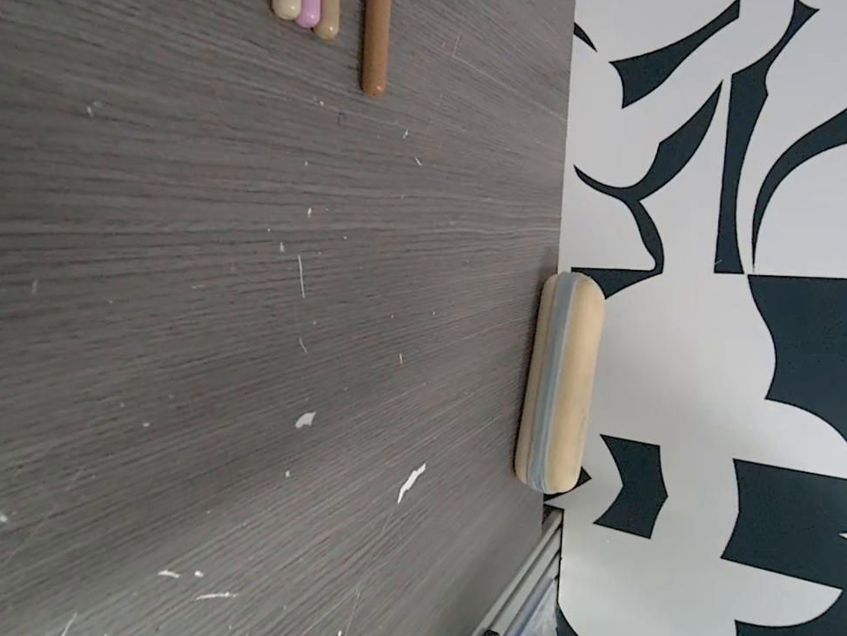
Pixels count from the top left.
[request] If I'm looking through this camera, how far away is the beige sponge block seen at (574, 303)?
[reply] 0.490 metres
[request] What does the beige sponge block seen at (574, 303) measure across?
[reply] 0.055 metres
